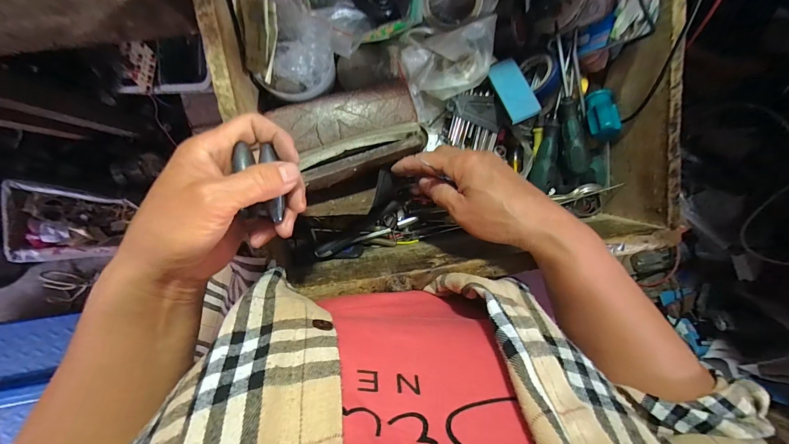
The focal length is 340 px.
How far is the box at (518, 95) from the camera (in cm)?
34.5
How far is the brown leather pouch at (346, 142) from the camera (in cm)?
32.3
